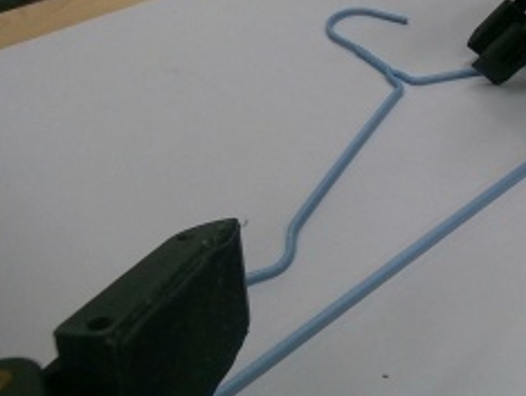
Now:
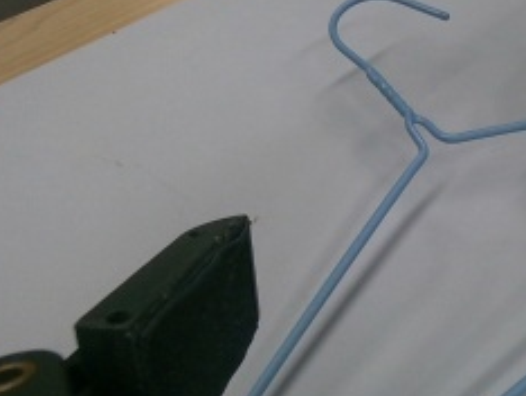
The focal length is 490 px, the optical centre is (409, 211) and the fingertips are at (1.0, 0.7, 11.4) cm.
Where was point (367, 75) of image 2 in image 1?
[356, 52]
